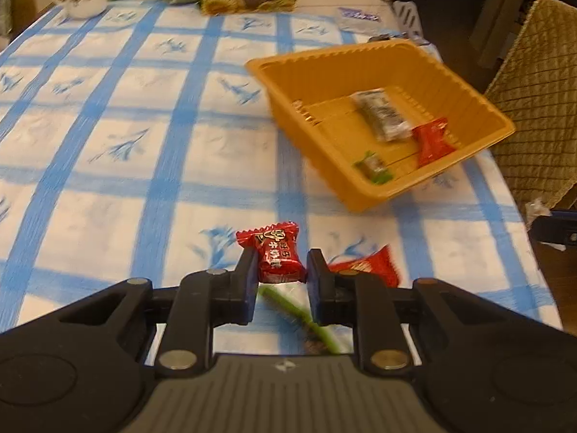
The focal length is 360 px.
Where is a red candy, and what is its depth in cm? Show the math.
Pixel: (276, 241)
Edges: (266, 227), (274, 283)
Apparent size = √((274 - 266)² + (283 - 227)²) = 57 px
Real size ≈ 2.4 cm
Depth = focal length × real size / apparent size = 360 × 2.4 / 57 = 15.2 cm
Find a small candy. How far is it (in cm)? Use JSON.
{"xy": [378, 262], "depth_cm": 27.6}
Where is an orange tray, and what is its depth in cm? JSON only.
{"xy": [311, 87], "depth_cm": 44.4}
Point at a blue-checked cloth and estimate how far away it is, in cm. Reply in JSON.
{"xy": [117, 144], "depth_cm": 36.3}
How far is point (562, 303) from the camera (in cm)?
111.0
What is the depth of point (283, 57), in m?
0.406
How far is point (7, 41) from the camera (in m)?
0.890
